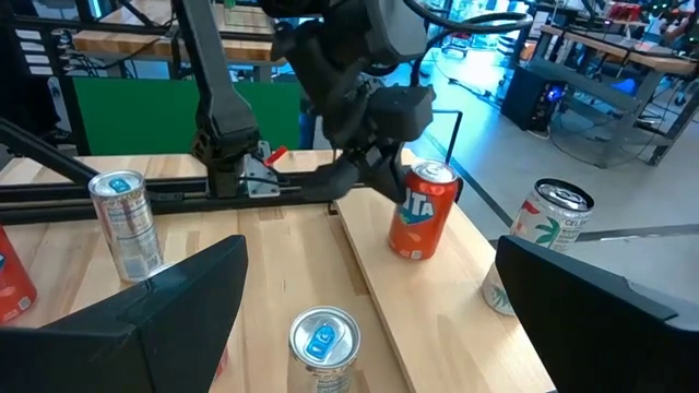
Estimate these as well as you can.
point x=492, y=218 depth - 2.06 m
sensor-to-point x=495, y=55 distance - 4.55 m
farther from camera (point x=75, y=120 vs point x=28, y=271) - point x=75, y=120
viewer distance to point x=513, y=200 - 2.27 m
point x=687, y=189 vs point x=533, y=49 nearer - point x=687, y=189
